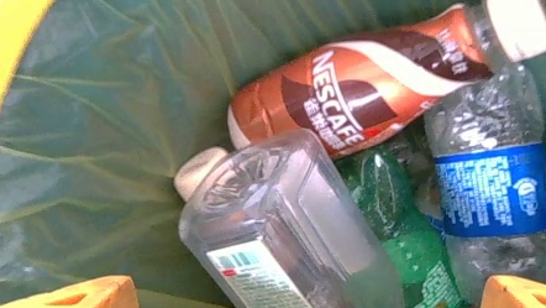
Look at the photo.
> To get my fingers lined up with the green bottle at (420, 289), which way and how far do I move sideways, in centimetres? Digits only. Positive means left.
-5.7
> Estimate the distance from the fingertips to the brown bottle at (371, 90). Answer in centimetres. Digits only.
14.0
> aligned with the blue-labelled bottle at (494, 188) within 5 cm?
Nope.
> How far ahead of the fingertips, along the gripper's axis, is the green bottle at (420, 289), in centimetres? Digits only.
11.7
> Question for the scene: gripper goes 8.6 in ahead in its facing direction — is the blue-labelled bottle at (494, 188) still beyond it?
Nope.
